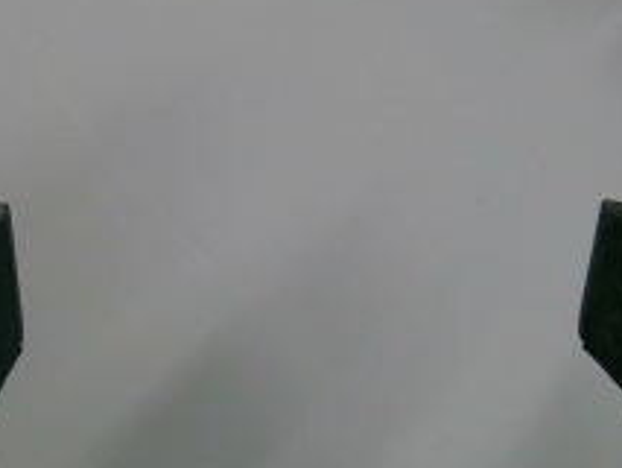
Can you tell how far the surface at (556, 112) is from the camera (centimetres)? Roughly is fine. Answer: Somewhere near 21 centimetres.
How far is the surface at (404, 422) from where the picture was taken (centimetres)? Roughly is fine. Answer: About 15 centimetres from the camera.
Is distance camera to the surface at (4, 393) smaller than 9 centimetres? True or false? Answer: False
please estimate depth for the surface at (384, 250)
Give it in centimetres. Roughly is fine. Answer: Approximately 17 centimetres.
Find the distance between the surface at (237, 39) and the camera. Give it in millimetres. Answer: Maybe 213 millimetres.
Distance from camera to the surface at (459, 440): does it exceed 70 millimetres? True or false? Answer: True
